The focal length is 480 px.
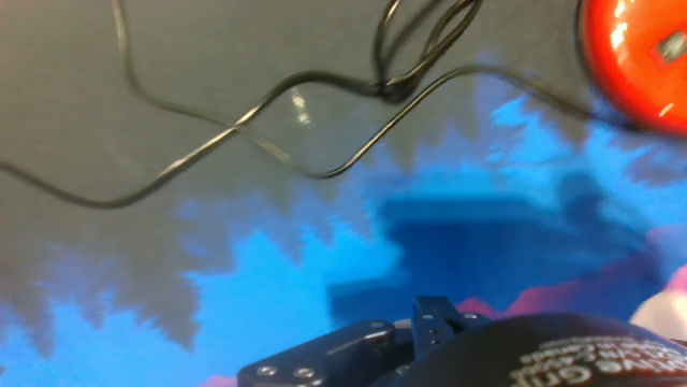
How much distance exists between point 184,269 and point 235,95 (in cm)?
11.3

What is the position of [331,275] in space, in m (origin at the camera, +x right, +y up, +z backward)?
(-0.012, -0.051, -0.309)

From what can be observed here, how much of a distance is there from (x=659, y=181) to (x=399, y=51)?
7.31 inches

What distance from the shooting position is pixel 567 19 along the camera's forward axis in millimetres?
302

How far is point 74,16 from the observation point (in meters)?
0.290

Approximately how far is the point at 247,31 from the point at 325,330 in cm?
19.2

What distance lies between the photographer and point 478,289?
31.3 cm

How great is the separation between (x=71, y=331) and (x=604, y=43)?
0.367 metres

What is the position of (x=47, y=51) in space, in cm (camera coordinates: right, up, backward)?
(-18.1, 8.6, -29.1)

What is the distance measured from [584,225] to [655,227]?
0.152 feet

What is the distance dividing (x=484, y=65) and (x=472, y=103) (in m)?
0.025

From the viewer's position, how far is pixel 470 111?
0.304 metres

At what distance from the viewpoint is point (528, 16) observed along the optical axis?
0.988ft

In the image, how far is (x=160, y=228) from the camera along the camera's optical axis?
0.304 meters

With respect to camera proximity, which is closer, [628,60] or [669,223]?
[628,60]

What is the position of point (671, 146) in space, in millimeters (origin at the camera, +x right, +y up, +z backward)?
(205, 31, -311)

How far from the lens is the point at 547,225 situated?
311 millimetres

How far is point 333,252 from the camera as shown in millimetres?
308

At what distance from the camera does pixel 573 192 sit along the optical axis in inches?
12.22
